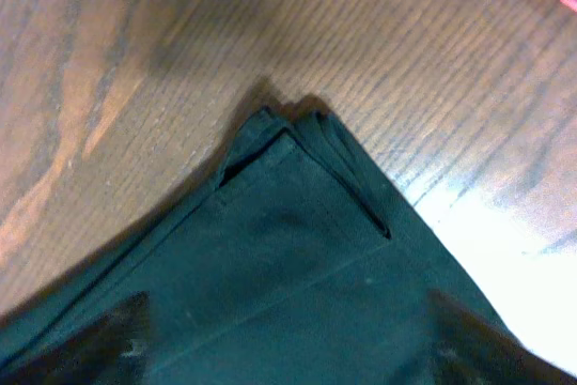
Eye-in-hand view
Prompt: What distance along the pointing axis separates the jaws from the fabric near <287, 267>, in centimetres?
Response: roughly 8.8 cm

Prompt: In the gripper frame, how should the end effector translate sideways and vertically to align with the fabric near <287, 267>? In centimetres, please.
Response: right 0.2 cm and down 4.9 cm

